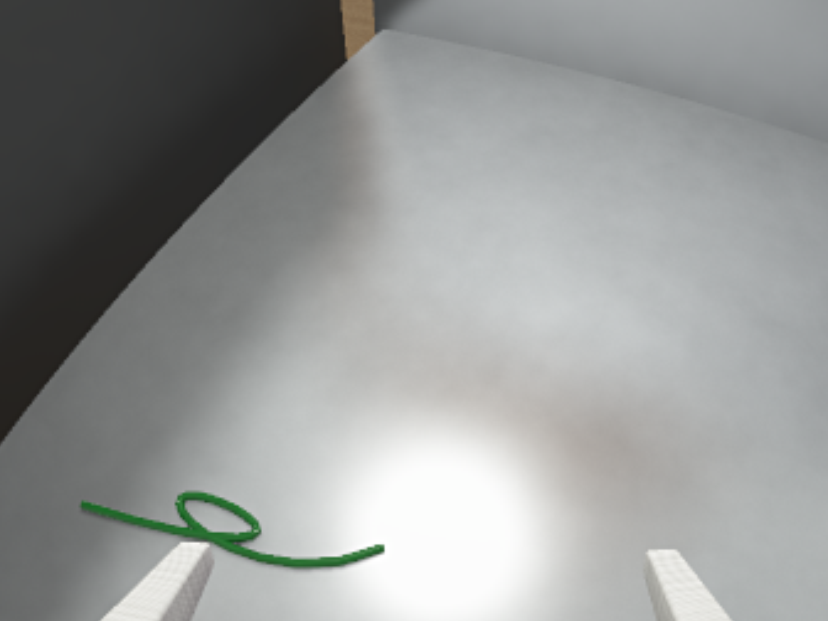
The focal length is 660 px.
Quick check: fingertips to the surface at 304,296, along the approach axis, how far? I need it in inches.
That'd be 14.6 in.

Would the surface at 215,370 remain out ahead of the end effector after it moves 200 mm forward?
Yes.

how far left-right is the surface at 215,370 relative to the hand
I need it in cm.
17.5 cm to the left or so.

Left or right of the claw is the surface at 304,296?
It's left for the surface at 304,296.

